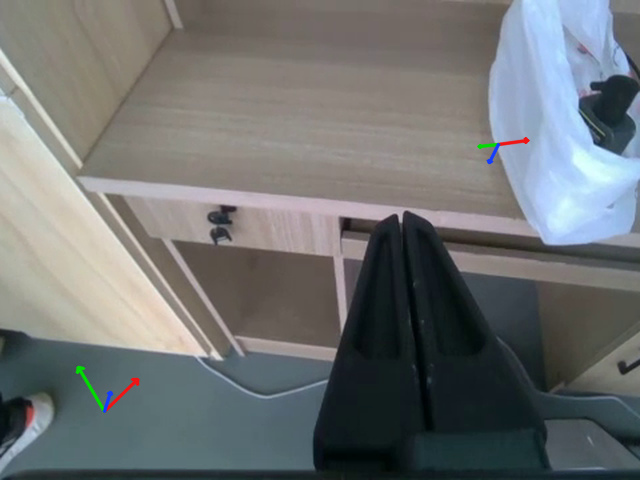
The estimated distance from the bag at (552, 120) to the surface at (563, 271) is 23.6 centimeters.
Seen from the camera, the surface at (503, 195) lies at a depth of 46.0 centimeters.
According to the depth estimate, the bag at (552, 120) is 36.4 centimeters from the camera.
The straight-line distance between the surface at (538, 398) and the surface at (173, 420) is 83.3 centimeters.
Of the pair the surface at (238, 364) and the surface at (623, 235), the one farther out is the surface at (238, 364).
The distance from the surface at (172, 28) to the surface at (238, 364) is 73.0 centimeters.
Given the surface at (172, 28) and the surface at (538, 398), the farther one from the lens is the surface at (538, 398).
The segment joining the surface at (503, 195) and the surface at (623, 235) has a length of 12.8 centimeters.
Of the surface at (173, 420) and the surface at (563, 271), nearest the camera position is the surface at (563, 271).
